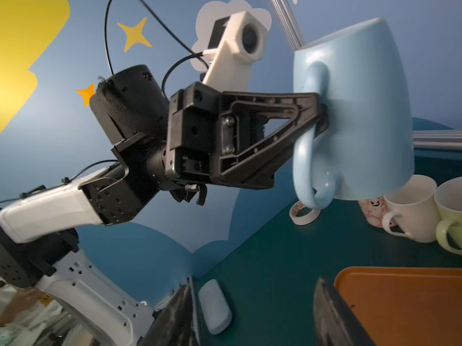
Input: Using a depth slice that isolates whichever of the white cup and the blue mug is nearer, would the slice contain the blue mug?
Output: yes
Input: A list sorted from nearest to farthest from the camera puts the blue mug before the white cup. Is that order correct or wrong?
Output: correct
